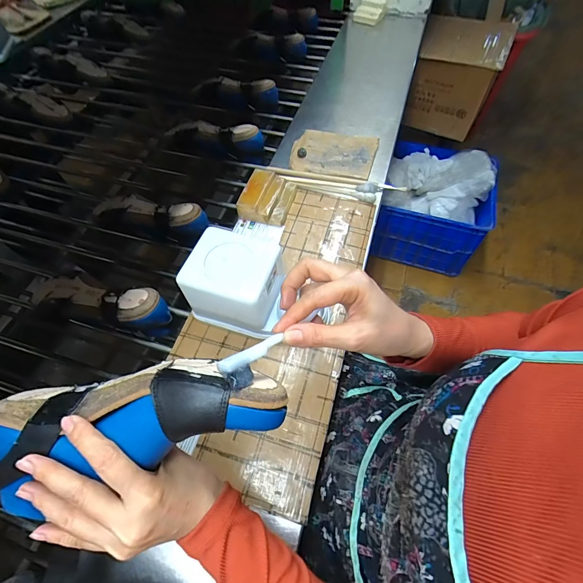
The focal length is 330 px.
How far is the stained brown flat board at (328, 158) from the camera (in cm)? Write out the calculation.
Edge pixels: (291, 149), (374, 158)
True size ≈ 17.2 cm
Apparent size = √((374 - 291)² + (158 - 149)²) = 83 px
Depth = focal length × true size / apparent size = 330 × 17.2 / 83 = 68.4 cm
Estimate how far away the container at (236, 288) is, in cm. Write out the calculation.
Edge pixels: (175, 279), (279, 310)
True size ≈ 15.0 cm
Apparent size = √((279 - 175)² + (310 - 279)²) = 109 px
Depth = focal length × true size / apparent size = 330 × 15.0 / 109 = 45.4 cm
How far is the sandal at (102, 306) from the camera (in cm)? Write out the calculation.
Edge pixels: (34, 290), (172, 316)
True size ≈ 22.9 cm
Apparent size = √((172 - 34)² + (316 - 290)²) = 140 px
Depth = focal length × true size / apparent size = 330 × 22.9 / 140 = 54.0 cm
